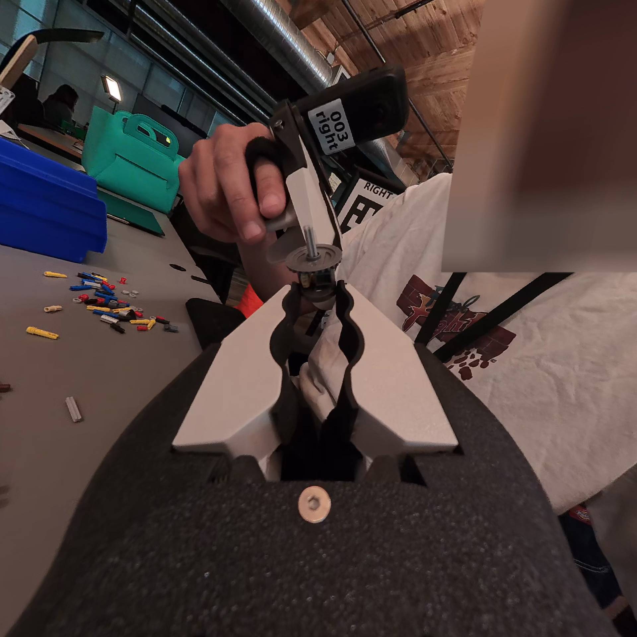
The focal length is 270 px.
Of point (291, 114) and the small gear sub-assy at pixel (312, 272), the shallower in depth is the small gear sub-assy at pixel (312, 272).
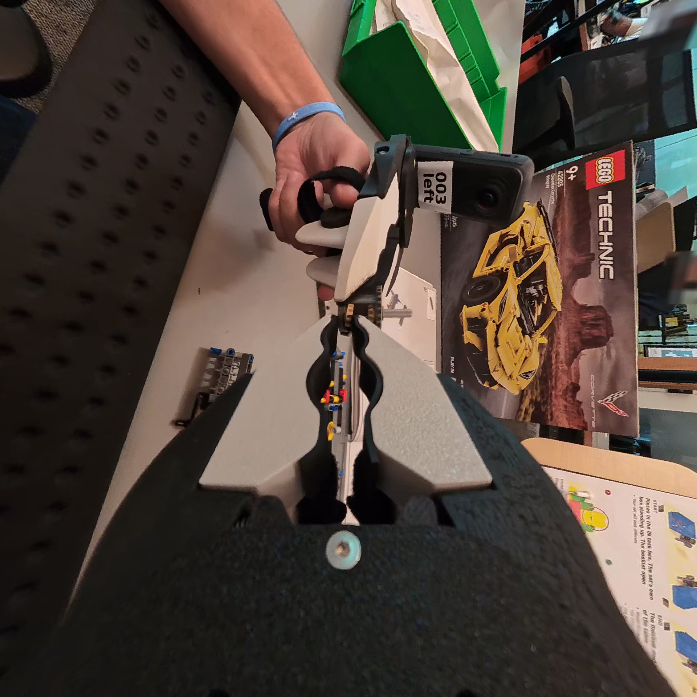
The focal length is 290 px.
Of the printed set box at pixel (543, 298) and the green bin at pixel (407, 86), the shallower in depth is the green bin.
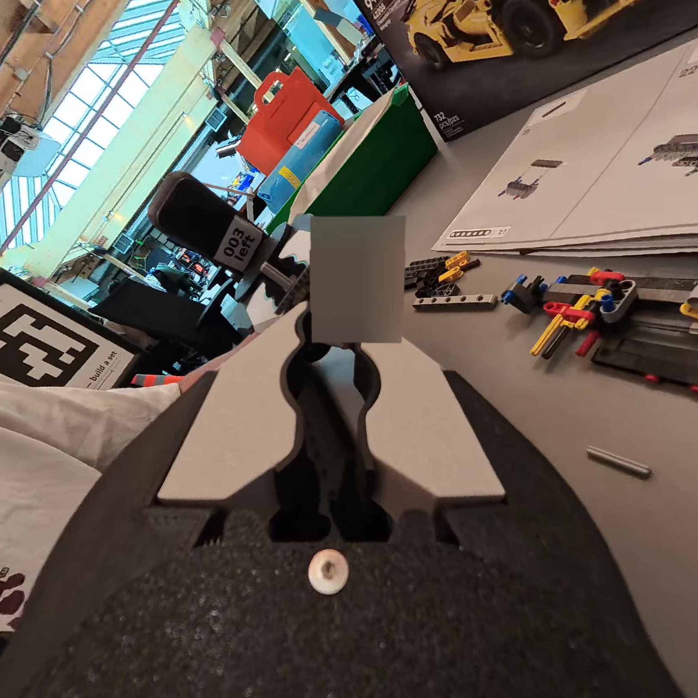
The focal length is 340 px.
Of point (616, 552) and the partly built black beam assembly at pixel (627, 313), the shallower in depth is point (616, 552).
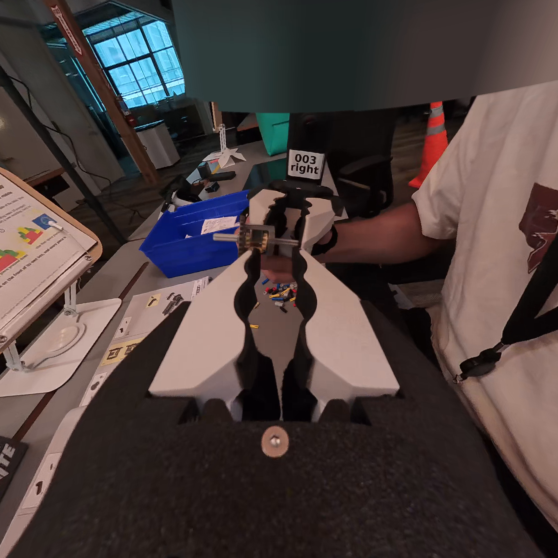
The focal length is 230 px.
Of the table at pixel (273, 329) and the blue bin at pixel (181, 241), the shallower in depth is the table.
